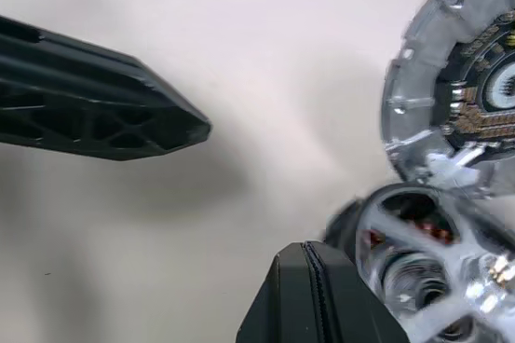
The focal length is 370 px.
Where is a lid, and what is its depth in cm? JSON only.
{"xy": [47, 90], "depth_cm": 9.2}
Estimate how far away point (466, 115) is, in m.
0.131
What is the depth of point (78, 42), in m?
0.103
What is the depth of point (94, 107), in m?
0.100
